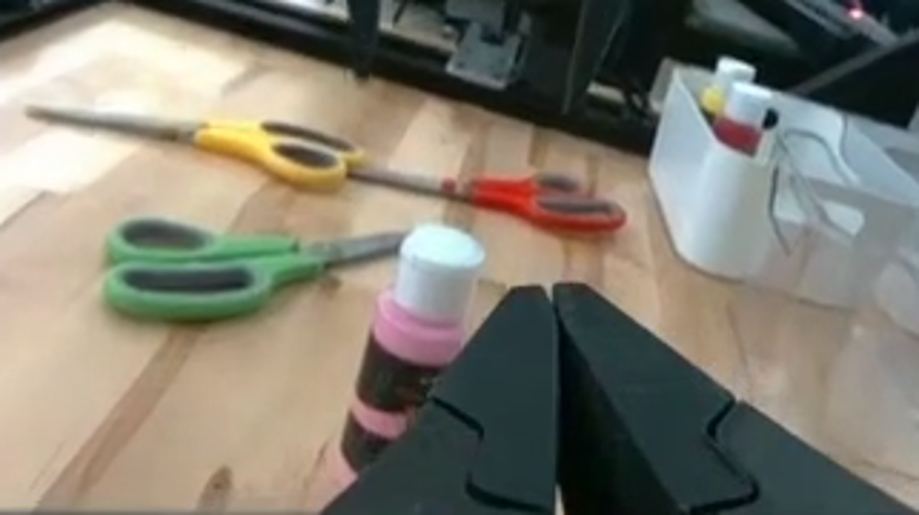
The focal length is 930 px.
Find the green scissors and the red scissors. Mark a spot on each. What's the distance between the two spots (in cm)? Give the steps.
Green scissors: pixel (190, 273), depth ≈ 40.0 cm
Red scissors: pixel (553, 201), depth ≈ 58.0 cm
Offset across the image ≈ 17.4 cm
Depth offset = 58.0 - 40.0 = 18.0 cm
Straight-line distance = sqrt(offset across the image^2 + depth offset^2) = sqrt(17.4^2 + 18.0^2) = 25.0 cm
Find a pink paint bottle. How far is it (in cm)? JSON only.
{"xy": [419, 319], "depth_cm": 28.0}
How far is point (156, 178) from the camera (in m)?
0.49
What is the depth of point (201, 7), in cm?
74.7
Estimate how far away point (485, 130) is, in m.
0.69
